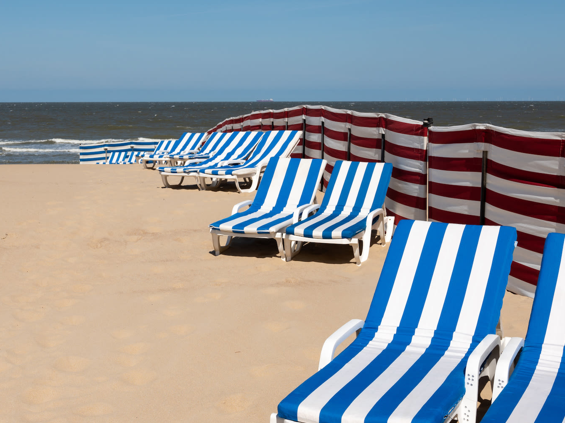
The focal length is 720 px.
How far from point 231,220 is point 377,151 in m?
2.26

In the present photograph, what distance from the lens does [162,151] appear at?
16.1m

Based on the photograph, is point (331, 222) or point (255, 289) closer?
point (255, 289)

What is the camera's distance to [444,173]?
6617mm

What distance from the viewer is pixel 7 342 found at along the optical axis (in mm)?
4370

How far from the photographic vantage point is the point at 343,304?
524 centimetres

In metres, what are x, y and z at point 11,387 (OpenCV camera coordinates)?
(-1.46, 0.95, 3.70)

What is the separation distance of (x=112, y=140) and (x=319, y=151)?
13.7 meters

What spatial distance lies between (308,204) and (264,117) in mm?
7434

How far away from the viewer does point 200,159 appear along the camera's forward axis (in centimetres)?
1280

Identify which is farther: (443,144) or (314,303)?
(443,144)

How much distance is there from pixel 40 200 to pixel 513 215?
6.93 metres

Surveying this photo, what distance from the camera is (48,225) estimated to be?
820 centimetres

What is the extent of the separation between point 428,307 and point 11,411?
2.20m

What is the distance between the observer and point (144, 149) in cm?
1879

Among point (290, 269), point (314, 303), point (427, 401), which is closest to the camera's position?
point (427, 401)

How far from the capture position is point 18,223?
27.3 ft

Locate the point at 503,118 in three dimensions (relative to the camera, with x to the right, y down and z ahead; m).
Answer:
(17.27, -7.26, 60.03)

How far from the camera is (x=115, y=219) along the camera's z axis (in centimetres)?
865

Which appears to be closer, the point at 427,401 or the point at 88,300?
the point at 427,401

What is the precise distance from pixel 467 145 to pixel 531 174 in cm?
85

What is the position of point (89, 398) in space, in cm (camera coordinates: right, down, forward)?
(-99, 97, 359)

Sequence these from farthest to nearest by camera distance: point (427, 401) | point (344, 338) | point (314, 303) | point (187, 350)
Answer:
point (314, 303), point (187, 350), point (344, 338), point (427, 401)
